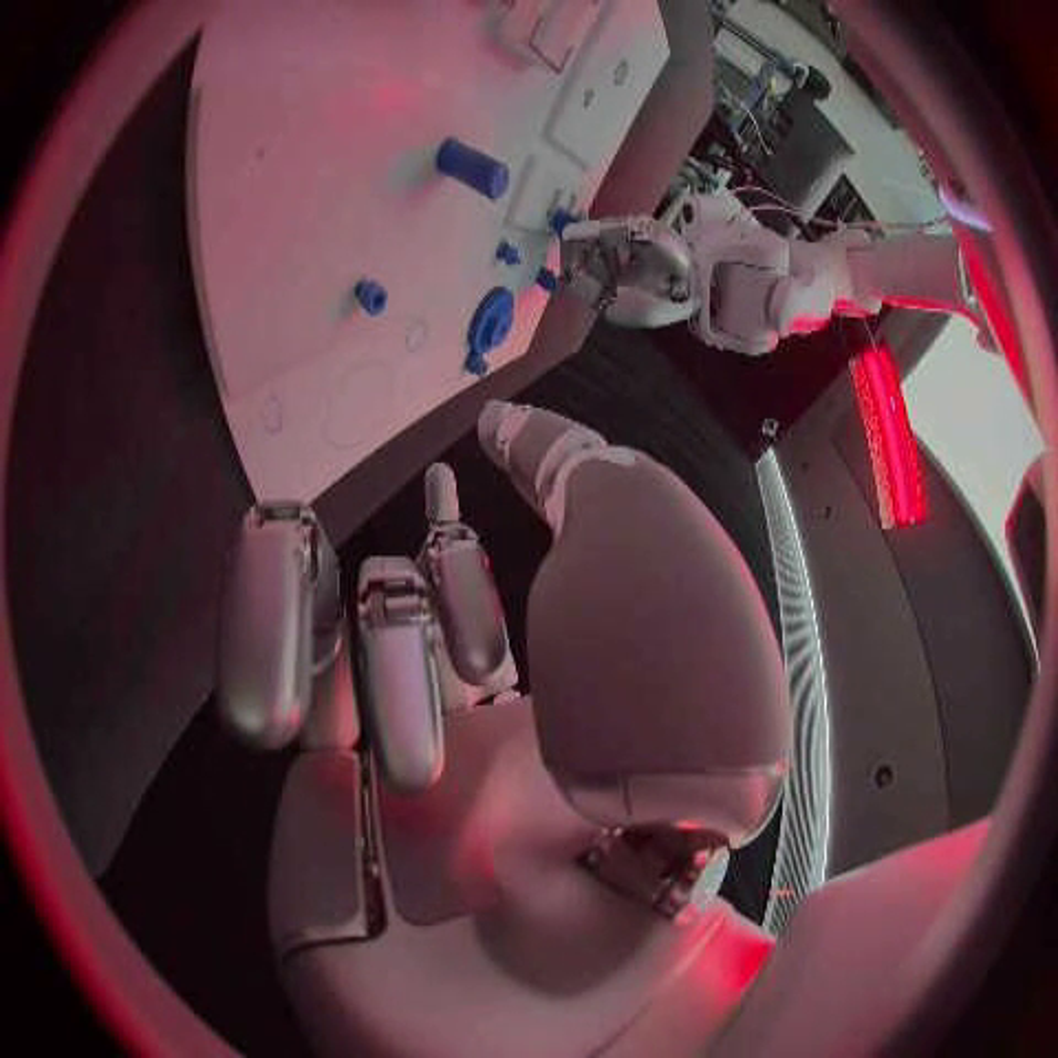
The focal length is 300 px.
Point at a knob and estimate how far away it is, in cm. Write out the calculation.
Position in the image: (488, 325)
Edges: (469, 368), (508, 289)
Apparent size = sqrt((508 - 469)^2 + (368 - 289)^2) = 88 px
Physical size ≈ 7.6 cm
Depth = focal length * physical size / apparent size = 300 * 7.6 / 88 = 25.9 cm
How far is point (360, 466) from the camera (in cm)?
24.6
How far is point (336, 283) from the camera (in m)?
0.108
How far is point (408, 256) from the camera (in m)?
0.137
